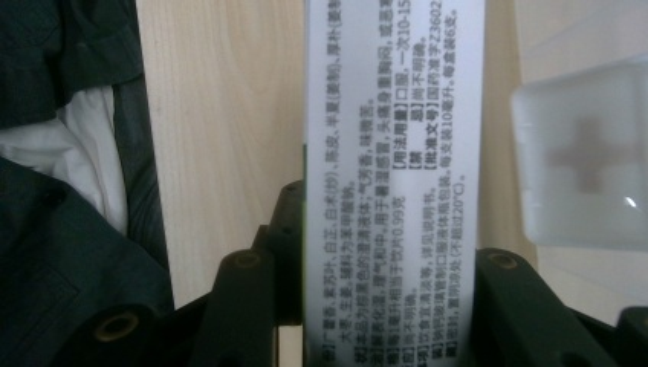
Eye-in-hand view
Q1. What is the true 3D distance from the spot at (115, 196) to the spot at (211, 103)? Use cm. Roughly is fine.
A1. 14 cm

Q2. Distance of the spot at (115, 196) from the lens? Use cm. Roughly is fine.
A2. 26 cm

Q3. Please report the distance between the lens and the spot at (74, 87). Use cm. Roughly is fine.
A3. 25 cm

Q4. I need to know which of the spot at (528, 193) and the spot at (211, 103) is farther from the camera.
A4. the spot at (211, 103)

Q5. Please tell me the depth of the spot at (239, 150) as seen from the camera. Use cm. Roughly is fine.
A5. 19 cm

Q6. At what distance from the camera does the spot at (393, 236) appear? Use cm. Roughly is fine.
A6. 6 cm

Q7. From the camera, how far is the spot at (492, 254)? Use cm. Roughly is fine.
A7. 8 cm

